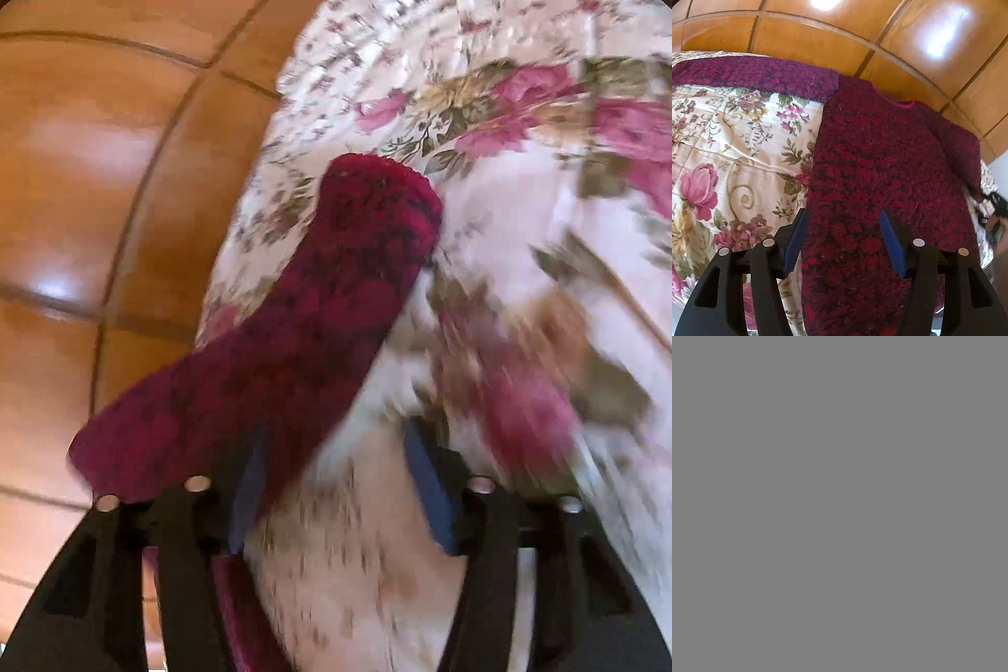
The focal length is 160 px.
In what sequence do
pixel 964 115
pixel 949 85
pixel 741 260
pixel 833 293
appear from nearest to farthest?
pixel 741 260
pixel 833 293
pixel 949 85
pixel 964 115

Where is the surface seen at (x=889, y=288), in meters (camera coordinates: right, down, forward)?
(0.055, 0.135, 0.135)

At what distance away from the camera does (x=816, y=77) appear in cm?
30.2

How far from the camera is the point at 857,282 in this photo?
0.13 meters

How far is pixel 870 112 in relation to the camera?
1.002ft

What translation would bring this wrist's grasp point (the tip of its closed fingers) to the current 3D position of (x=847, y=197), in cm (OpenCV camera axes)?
(0.5, -0.6, 4.7)

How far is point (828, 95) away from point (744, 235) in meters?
0.28

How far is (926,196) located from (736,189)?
0.28 m

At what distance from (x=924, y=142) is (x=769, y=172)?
33.0 centimetres

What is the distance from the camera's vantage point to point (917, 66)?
0.45 meters

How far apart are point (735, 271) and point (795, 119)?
0.24 meters

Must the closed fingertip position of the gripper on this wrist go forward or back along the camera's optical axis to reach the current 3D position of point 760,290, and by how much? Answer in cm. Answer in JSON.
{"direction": "back", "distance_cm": 8.7}

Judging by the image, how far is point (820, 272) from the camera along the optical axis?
123 mm

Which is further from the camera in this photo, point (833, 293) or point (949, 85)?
point (949, 85)

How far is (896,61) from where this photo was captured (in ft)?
1.46

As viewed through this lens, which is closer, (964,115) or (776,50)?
(776,50)

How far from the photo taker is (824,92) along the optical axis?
289 millimetres

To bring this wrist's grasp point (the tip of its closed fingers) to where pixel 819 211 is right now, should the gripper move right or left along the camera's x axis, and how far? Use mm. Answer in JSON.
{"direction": "left", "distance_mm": 24}

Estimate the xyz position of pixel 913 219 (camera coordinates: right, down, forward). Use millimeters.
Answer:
(105, 74, 202)

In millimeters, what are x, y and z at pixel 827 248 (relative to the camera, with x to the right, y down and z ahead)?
(-12, 76, 139)

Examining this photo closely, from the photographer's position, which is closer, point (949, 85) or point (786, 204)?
point (786, 204)

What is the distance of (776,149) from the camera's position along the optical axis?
204 mm

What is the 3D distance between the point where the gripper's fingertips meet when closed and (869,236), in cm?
5.8

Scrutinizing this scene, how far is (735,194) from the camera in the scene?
0.474 ft

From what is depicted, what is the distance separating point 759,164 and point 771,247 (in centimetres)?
13.6

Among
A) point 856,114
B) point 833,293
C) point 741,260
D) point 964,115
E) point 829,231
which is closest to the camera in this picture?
point 741,260

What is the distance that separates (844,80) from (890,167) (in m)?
0.26
